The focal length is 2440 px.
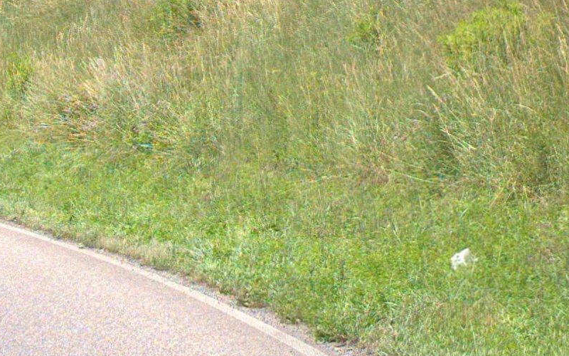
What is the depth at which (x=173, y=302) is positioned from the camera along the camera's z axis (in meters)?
17.0

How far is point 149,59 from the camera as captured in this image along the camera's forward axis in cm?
3382

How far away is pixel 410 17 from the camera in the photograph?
27805 millimetres

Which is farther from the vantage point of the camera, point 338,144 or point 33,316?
point 338,144

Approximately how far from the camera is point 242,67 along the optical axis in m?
32.6

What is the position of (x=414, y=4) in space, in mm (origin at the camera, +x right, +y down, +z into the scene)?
(1508, -1999, 28439)

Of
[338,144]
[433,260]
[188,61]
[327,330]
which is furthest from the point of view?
[188,61]

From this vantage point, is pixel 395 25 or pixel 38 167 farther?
pixel 38 167

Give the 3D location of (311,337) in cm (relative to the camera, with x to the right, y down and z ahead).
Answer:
(16, 95, 1480)

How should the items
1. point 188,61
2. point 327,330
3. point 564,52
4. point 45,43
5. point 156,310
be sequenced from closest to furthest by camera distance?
point 327,330
point 156,310
point 564,52
point 188,61
point 45,43

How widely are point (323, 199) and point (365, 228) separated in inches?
80.1

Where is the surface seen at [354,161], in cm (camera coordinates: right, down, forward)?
(71, -17, 2479)

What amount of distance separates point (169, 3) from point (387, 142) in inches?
725

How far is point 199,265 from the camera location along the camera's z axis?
20067mm

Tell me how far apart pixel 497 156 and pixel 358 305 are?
5.40 metres

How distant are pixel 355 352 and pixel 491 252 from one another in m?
4.26

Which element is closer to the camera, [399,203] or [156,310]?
[156,310]

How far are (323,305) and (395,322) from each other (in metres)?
1.35

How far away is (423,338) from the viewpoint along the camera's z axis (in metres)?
13.5

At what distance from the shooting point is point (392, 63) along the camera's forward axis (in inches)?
1011

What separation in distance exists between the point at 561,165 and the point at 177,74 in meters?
14.0

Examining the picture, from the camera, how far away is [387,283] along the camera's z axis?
54.1ft

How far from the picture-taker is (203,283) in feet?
61.3
